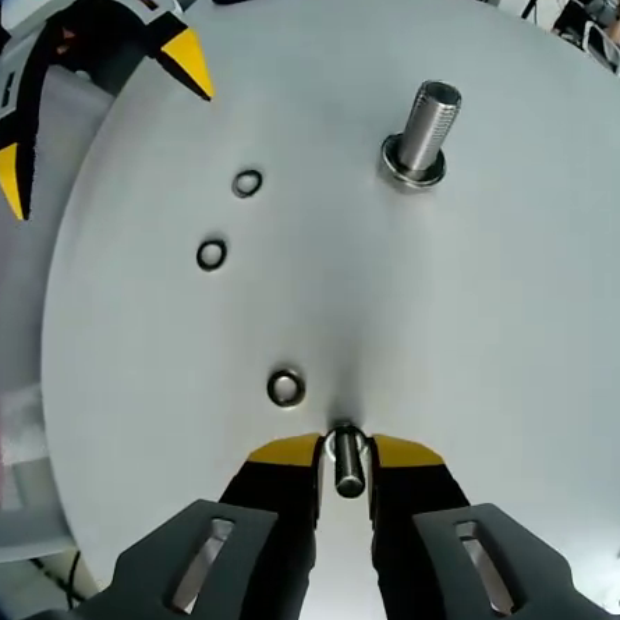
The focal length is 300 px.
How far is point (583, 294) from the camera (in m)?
0.148
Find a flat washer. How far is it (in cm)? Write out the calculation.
Pixel: (286, 386)
Opposite edges: (286, 369), (286, 407)
Size in pixels = 407 − 369 = 38 px
True size ≈ 1.9 cm
Distance from the camera = focal length × true size ÷ size in pixels = 300 × 1.9 ÷ 38 = 15.0 cm
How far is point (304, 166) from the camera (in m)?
0.158
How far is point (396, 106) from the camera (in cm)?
16.6
